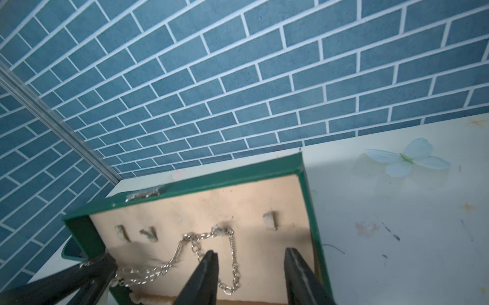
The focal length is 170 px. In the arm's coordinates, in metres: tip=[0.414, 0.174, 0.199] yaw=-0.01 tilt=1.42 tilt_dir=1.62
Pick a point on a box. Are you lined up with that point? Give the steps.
Box: pixel (230, 197)
Where the gripper would land, going straight down: below the image
Error right in the image: about -0.014 m
Error up in the image: about 0.045 m
Image right, in the arm's axes = (cos(yaw), sin(yaw)) = (cos(-0.01), sin(-0.01)) = (1.000, -0.010)
Image up, in the arm's axes = (-sin(yaw), cos(yaw)) = (0.010, 1.000)
Move = error right * image right + error up * image up = -0.014 * (1.000, -0.010) + 0.045 * (0.010, 1.000) = (-0.014, 0.045) m
Target = tip + move = (0.414, 0.174) + (-0.014, 0.045) = (0.400, 0.219) m
Distance to move = sqrt((-0.014)^2 + 0.045^2) = 0.047 m
Lined up (within 0.02 m)? 0.047 >= 0.02, so no
